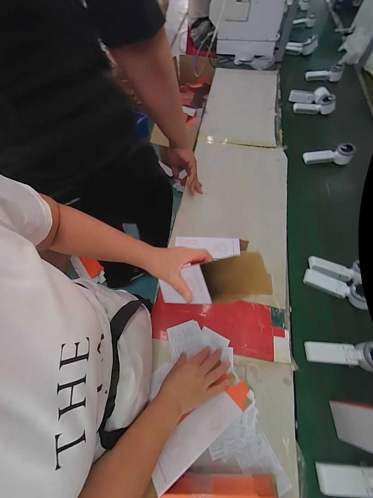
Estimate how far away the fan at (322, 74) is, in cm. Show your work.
Opposite edges: (305, 79), (344, 69)
Actual size ≈ 20.4 cm
Size in pixels = √((344 − 305)² + (79 − 69)²) = 40 px
Focal length ≈ 210 px
Distance from the camera = focal length × actual size ÷ size in pixels = 210 × 20.4 ÷ 40 = 107.1 cm
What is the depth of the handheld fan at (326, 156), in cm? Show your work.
Opposite edges: (304, 163), (356, 150)
Actual size ≈ 20.2 cm
Size in pixels = √((356 − 304)² + (163 − 150)²) = 54 px
Distance from the camera = focal length × actual size ÷ size in pixels = 210 × 20.2 ÷ 54 = 78.6 cm
